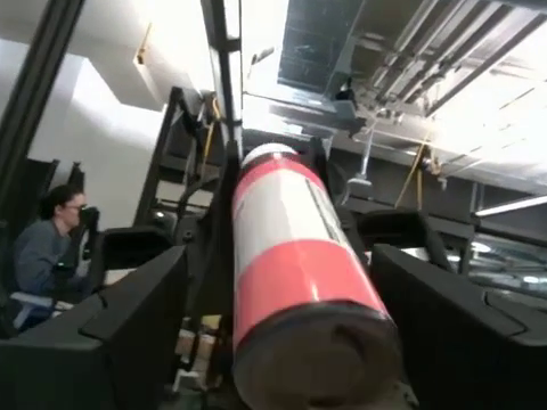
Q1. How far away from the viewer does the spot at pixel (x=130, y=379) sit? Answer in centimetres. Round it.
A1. 7 centimetres

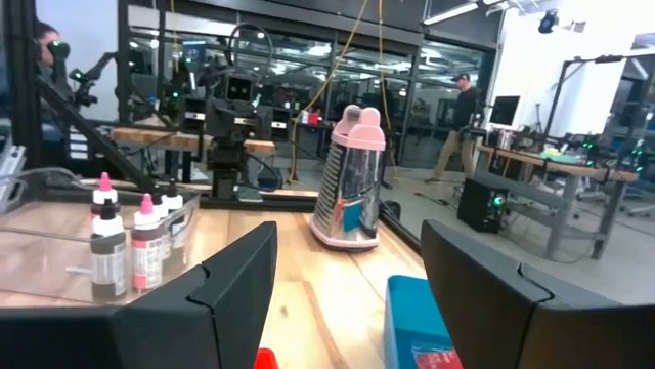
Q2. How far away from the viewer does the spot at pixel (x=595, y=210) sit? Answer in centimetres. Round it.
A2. 324 centimetres

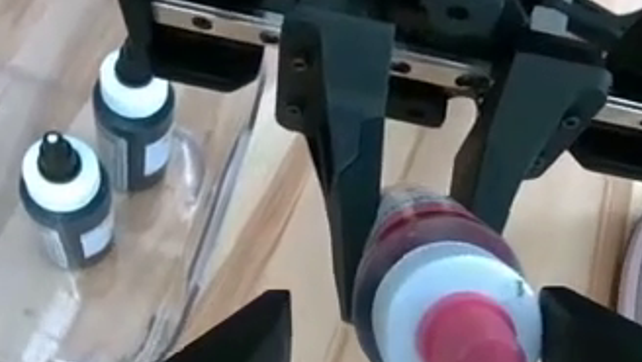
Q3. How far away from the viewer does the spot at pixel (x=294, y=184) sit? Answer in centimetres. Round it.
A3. 38 centimetres

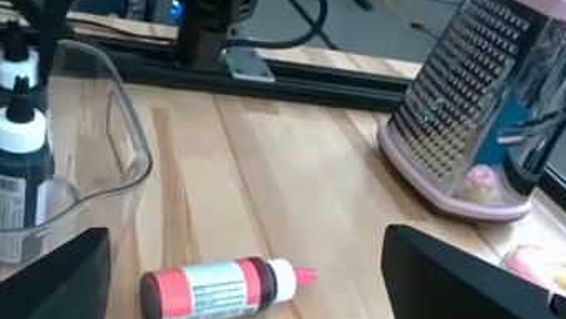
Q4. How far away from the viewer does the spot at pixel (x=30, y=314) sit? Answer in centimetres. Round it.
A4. 7 centimetres

